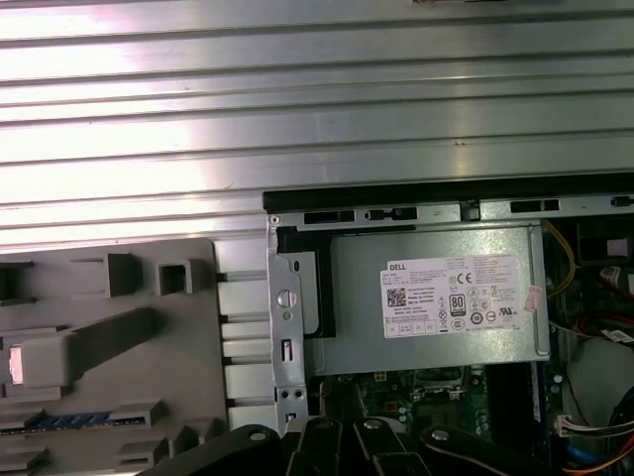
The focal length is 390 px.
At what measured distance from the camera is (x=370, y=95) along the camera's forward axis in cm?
38.2

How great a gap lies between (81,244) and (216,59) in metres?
0.223

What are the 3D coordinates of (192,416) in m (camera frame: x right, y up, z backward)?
(-0.117, -0.162, -0.364)

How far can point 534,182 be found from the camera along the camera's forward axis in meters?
0.210

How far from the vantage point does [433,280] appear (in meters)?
0.218

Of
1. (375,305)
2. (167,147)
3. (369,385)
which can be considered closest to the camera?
(375,305)

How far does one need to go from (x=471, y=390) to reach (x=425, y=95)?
28.3cm

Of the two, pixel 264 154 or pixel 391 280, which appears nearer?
pixel 391 280

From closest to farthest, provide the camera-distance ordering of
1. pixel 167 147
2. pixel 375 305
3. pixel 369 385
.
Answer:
1. pixel 375 305
2. pixel 369 385
3. pixel 167 147

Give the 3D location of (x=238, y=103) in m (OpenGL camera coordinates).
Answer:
(-0.077, 0.135, -0.380)

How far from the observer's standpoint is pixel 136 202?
37.7cm

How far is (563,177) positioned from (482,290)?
0.247 feet

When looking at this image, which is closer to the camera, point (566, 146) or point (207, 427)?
point (207, 427)

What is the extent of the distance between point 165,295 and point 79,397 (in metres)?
0.139

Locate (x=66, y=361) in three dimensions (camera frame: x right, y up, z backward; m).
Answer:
(-0.148, -0.070, -0.229)

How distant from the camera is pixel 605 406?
365mm

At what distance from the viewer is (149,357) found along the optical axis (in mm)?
366

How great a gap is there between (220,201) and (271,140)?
0.078 m

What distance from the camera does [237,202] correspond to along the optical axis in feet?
1.238

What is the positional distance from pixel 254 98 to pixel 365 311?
10.14 inches

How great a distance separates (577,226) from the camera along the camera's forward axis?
22.2 cm

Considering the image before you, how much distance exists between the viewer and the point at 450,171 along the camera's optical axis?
381 mm

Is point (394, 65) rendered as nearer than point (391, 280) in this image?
No
